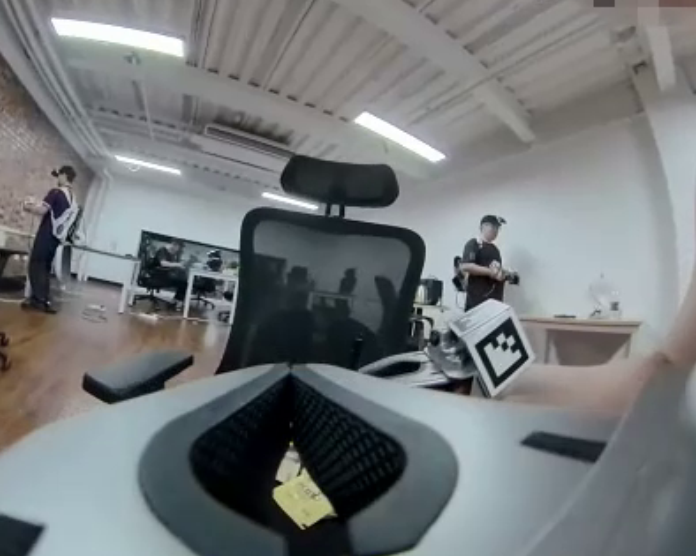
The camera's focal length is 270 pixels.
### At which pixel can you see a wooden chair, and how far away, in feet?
Not in the image

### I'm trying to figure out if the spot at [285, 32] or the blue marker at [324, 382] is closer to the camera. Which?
Can't see any blue marker

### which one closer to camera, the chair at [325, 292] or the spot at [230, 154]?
chair at [325, 292]

